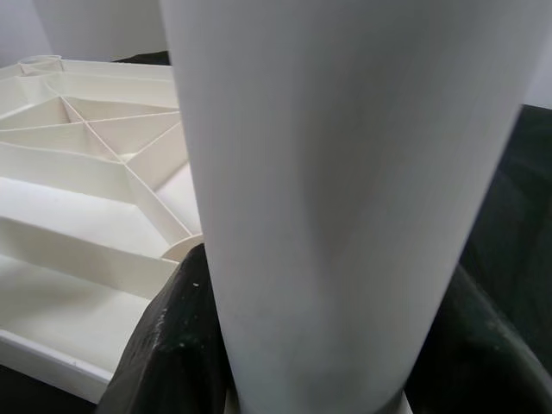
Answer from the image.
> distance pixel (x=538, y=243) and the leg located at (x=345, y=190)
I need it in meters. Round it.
Around 0.22 meters.
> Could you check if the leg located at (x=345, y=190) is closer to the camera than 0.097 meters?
yes
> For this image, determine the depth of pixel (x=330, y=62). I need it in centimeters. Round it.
About 4 centimeters from the camera.
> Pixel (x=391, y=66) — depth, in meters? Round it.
Around 0.04 meters.
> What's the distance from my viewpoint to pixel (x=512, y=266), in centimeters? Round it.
Roughly 19 centimeters.
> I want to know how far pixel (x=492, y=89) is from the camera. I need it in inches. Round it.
That's 2 inches.
